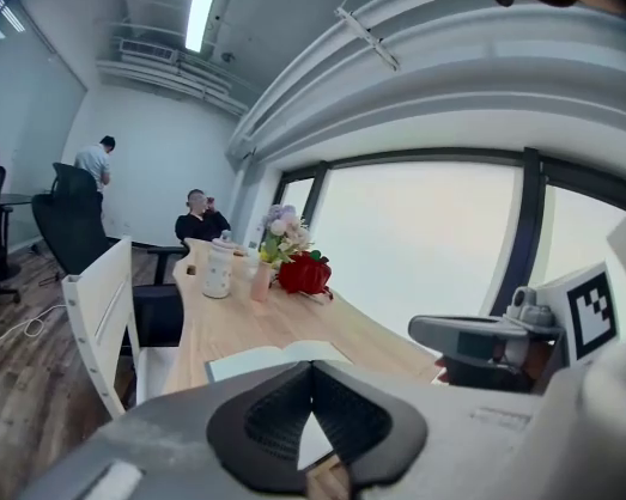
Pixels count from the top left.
**What distance separates the point at column 225, row 147 from the camera?
[A] 551 cm
[B] 271 cm**
B

**What's the length of the vector from the point at column 225, row 147 to the point at column 178, row 134?
[A] 80 cm
[B] 38 cm**
A

**How much distance separates the camera from the point at column 229, row 164?
[A] 281 cm
[B] 154 cm
[C] 515 cm**
A

**For the point at column 275, row 347 and the point at column 320, row 178, whose distance to the camera is larger?
[A] the point at column 275, row 347
[B] the point at column 320, row 178**
B

**Can you measure the point at column 449, row 169 to the point at column 275, row 347?
[A] 463 cm
[B] 126 cm
[C] 241 cm
[D] 887 cm**
B

**Please report the distance between the lens and the point at column 447, row 224.
[A] 29 cm
[B] 17 cm
[C] 86 cm
[D] 50 cm**
C

**Give an estimate of the distance between the point at column 447, row 224 and the point at column 320, row 178.
[A] 67 cm
[B] 36 cm
[C] 124 cm**
C

